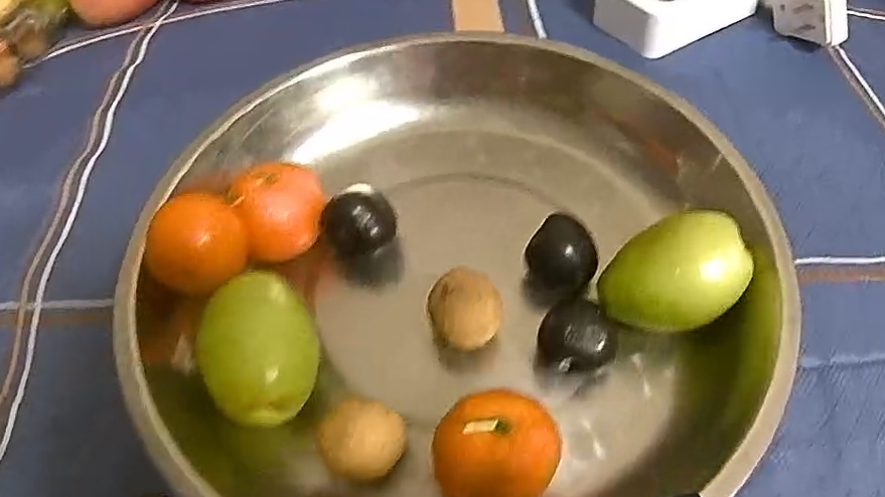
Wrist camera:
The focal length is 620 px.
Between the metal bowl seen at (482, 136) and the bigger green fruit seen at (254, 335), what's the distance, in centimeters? The distance is about 13.9 centimeters.
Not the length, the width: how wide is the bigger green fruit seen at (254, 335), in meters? Best guess: 0.040 meters.
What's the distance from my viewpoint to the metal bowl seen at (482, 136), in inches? About 10.2 inches from the camera.
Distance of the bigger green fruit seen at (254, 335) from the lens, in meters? Its depth is about 0.183 meters.
